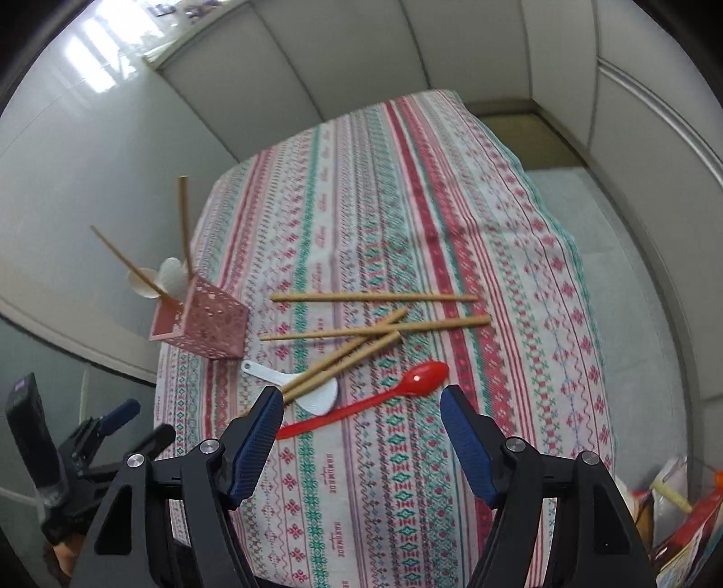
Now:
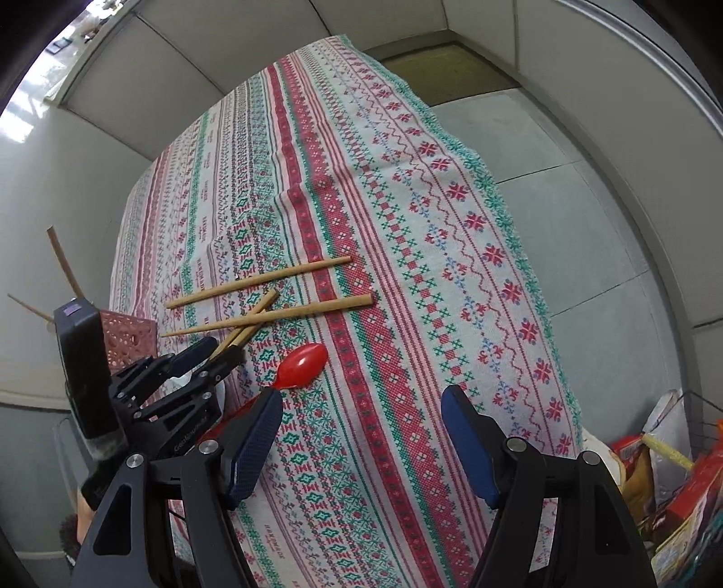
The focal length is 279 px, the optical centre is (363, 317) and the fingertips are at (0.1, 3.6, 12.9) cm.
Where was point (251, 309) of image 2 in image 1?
[377, 321]
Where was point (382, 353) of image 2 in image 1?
[492, 376]
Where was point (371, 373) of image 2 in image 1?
[482, 390]
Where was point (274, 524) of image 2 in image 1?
[347, 522]
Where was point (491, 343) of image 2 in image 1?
[570, 380]
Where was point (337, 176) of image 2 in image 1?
[468, 228]
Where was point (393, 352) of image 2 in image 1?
[501, 376]
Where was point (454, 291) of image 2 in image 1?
[550, 338]
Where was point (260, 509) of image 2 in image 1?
[337, 505]
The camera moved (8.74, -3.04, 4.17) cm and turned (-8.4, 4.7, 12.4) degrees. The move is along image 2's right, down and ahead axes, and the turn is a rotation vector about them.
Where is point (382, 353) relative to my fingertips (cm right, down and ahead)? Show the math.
Same point in image 1: (492, 376)
Lens distortion: too large to triangulate
Depth ≈ 19.4 cm
Right of the camera = (x − centre x) × depth ÷ focal length = (382 − 363) × 19.4 ÷ 279 = 1.3 cm
Down from the camera = (y − centre y) × depth ÷ focal length = (353 − 317) × 19.4 ÷ 279 = 2.5 cm
Offset = (right, down, depth) − fingertips = (1.3, 2.5, 19.4) − (0.1, 3.6, 12.9) = (1.2, -1.1, 6.5) cm
If I closed now, would that point be between the fingertips? no
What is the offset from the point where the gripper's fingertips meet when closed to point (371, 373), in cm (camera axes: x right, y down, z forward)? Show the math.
Same point in image 1: (482, 390)
Lens distortion: too large to triangulate
Depth ≈ 19.4 cm
Right of the camera = (x − centre x) × depth ÷ focal length = (371 − 363) × 19.4 ÷ 279 = 0.6 cm
Down from the camera = (y − centre y) × depth ÷ focal length = (373 − 317) × 19.4 ÷ 279 = 3.9 cm
Offset = (right, down, depth) − fingertips = (0.6, 3.9, 19.4) − (0.1, 3.6, 12.9) = (0.5, 0.3, 6.5) cm
If I closed now, would that point be between the fingertips? no
